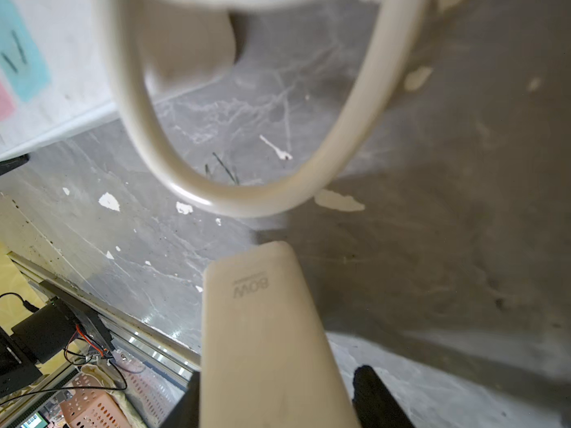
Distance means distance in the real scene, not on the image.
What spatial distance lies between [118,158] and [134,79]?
0.349 ft

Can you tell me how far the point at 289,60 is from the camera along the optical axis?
0.07 m

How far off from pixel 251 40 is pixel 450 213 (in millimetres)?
66

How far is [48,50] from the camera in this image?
2.78 inches

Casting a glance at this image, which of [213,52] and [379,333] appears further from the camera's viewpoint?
[379,333]

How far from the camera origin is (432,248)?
0.243 feet

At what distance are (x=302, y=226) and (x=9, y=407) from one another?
0.91m

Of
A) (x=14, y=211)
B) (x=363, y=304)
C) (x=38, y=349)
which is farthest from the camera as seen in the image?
(x=38, y=349)

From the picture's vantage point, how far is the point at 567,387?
0.236ft

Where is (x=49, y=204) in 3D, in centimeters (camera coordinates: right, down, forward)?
(-21.3, -0.8, 24.4)

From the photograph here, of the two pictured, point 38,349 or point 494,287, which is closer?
point 494,287

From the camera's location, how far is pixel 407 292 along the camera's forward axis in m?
0.09

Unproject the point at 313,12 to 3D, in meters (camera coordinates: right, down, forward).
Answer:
(0.006, -0.042, 0.064)

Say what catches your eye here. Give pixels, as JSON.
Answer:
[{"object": "plug", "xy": [264, 341]}]

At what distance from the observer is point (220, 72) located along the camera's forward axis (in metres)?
0.08

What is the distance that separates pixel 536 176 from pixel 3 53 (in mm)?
146

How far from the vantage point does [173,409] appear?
7.2 cm

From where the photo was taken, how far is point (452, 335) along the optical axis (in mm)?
83
